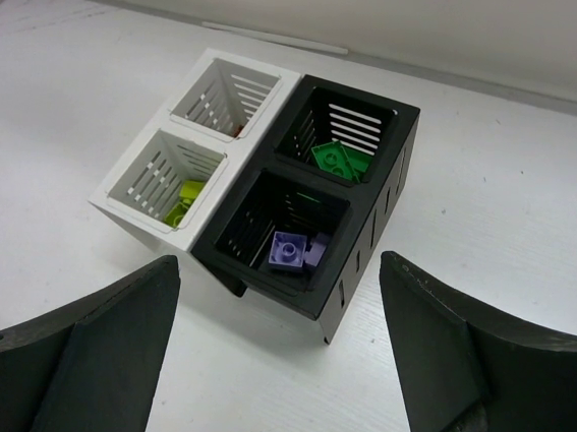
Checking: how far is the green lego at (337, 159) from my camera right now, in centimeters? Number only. 38.7
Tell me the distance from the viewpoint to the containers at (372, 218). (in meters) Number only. 0.311
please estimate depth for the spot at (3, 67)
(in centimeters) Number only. 63.6
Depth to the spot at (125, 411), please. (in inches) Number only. 4.0
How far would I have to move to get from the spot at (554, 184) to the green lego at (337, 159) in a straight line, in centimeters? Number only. 23.3
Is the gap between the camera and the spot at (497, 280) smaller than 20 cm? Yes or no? no
